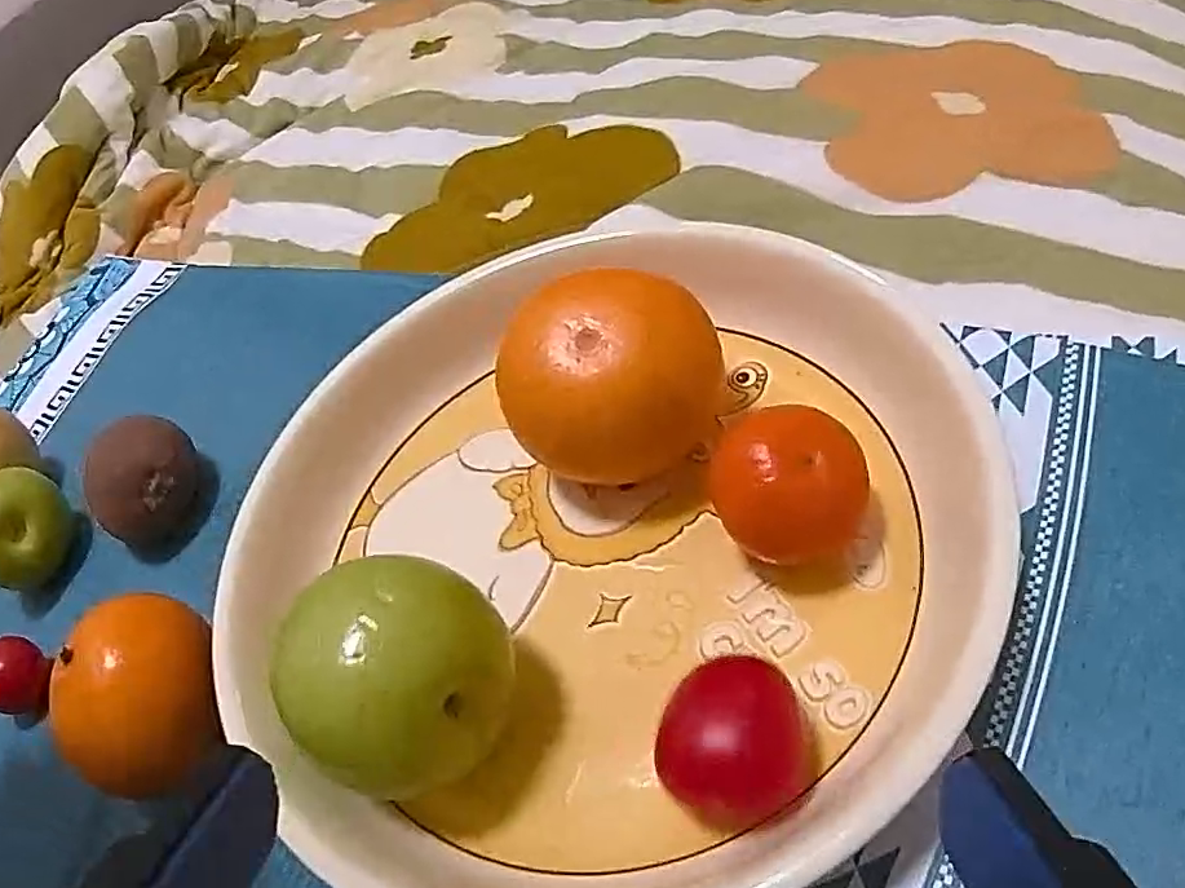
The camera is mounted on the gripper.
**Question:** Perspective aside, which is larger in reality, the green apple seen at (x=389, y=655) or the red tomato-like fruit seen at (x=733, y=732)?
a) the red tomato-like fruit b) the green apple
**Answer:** b)

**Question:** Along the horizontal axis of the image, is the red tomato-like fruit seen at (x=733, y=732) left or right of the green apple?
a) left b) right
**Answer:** b)

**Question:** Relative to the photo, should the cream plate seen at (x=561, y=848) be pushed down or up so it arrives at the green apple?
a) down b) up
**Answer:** b)

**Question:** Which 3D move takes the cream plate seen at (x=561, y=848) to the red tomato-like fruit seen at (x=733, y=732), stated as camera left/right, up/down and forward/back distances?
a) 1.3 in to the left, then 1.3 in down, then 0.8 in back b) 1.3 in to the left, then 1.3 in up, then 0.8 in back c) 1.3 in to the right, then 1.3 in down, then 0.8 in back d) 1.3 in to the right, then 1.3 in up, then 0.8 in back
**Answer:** d)

